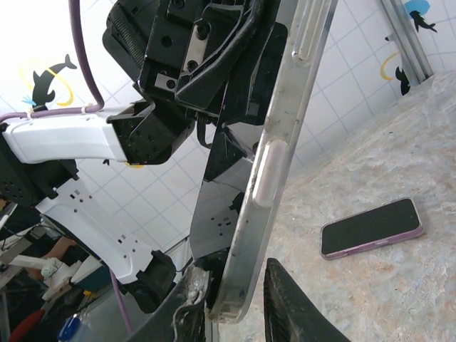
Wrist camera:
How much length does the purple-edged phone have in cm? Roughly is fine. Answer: In the real world, the longest dimension of the purple-edged phone is about 15 cm.
